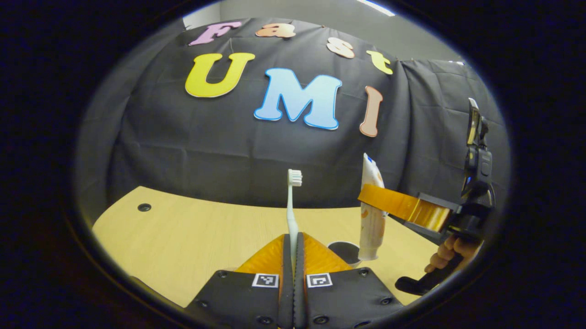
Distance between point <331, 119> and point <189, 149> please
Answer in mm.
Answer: Around 712 millimetres.
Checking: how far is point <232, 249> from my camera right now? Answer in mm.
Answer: Around 303 millimetres.
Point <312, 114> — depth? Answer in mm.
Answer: Around 662 millimetres.
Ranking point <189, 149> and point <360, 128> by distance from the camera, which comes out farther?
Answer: Point <360, 128>.
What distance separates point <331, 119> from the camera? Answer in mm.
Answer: Around 684 millimetres.
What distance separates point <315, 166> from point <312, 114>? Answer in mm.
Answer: Around 285 millimetres.
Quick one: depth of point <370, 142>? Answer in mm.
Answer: Around 750 millimetres.
